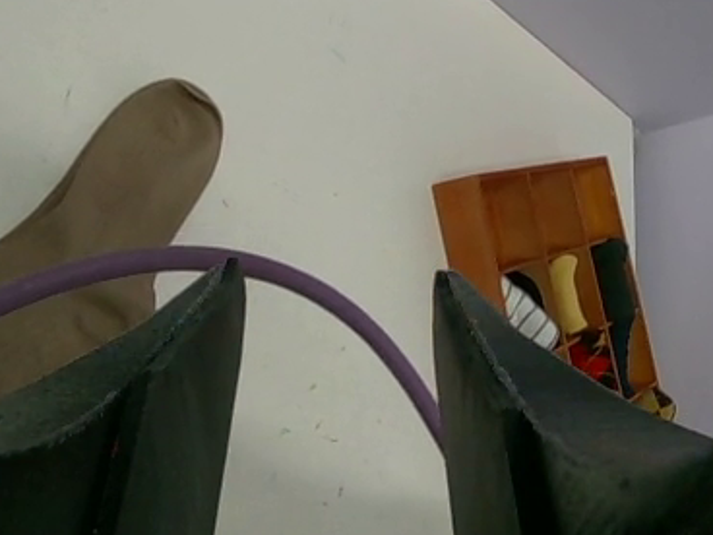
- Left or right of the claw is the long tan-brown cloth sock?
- left
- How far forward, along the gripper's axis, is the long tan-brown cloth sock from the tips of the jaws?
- approximately 0.221 m
